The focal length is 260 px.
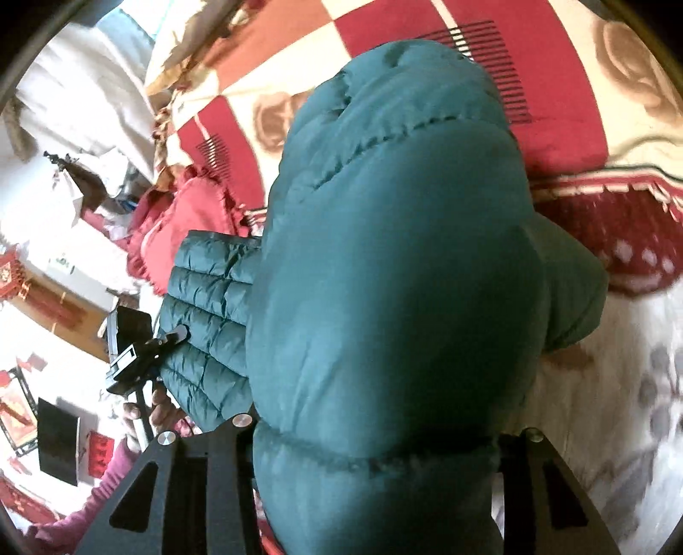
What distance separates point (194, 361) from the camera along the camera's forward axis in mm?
231

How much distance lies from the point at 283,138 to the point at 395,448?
464 millimetres

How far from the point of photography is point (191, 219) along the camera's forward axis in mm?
591

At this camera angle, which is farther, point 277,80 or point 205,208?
point 205,208

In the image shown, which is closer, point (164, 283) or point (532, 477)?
point (532, 477)

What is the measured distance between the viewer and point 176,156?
1.865 ft

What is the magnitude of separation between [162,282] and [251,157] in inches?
19.35

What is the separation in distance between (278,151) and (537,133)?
40.0cm

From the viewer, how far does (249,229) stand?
58.8 cm

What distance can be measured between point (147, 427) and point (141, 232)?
0.68 meters

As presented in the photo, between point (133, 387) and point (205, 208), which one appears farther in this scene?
point (205, 208)

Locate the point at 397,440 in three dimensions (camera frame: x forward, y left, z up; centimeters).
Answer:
(5.3, -1.2, -3.2)

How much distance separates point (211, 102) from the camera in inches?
14.54

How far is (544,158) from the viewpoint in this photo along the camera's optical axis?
179 mm

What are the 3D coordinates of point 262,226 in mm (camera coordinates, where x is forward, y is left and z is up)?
(554, 183, 171)

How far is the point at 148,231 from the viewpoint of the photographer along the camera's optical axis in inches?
25.75

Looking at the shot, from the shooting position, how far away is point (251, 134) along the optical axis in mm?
401

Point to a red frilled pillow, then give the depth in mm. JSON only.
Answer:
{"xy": [184, 222], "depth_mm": 599}
